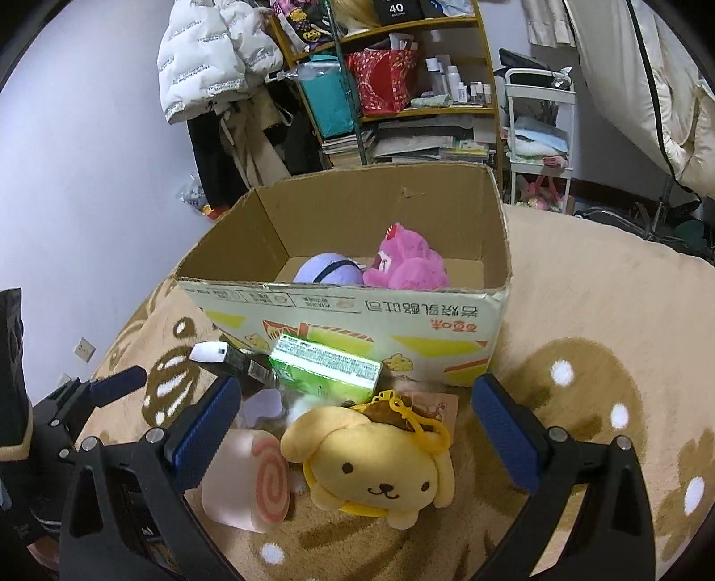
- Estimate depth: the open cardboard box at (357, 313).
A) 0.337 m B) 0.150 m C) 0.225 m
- B) 0.150 m
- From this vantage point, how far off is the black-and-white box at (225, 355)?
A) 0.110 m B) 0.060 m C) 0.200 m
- C) 0.200 m
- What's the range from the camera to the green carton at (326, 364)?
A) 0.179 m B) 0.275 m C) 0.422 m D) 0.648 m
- A) 0.179 m
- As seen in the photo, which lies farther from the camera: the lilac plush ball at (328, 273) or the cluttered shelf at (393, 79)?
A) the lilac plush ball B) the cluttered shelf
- B) the cluttered shelf
